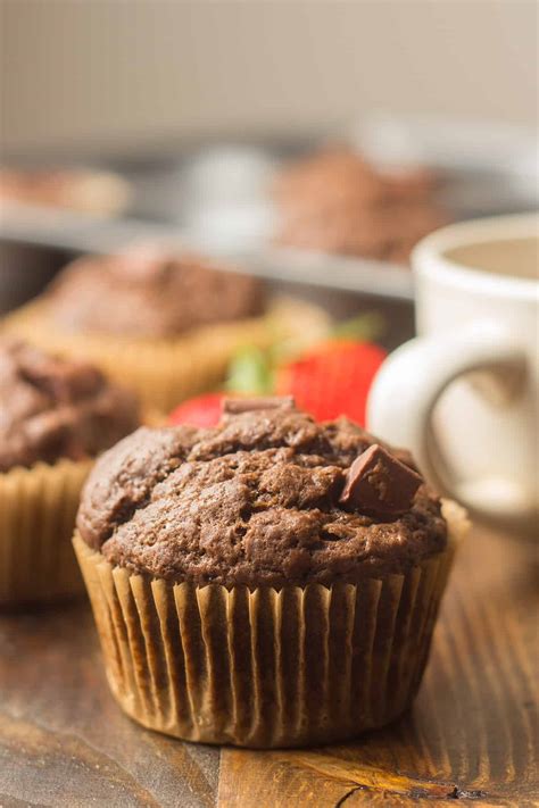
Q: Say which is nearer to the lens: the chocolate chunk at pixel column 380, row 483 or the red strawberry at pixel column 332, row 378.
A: The chocolate chunk
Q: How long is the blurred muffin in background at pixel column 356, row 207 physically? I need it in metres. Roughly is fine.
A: Approx. 0.06 m
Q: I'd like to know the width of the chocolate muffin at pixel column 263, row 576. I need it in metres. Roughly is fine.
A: Approx. 0.07 m
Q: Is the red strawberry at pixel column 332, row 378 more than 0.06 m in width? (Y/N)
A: N
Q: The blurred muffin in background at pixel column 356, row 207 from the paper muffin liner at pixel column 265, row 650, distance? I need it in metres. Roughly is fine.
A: Approx. 0.30 m
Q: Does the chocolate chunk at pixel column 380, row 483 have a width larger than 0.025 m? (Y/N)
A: N
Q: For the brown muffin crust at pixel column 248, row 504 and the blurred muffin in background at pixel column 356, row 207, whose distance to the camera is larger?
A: The blurred muffin in background
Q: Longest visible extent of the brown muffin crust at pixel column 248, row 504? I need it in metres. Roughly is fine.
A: Approx. 0.07 m
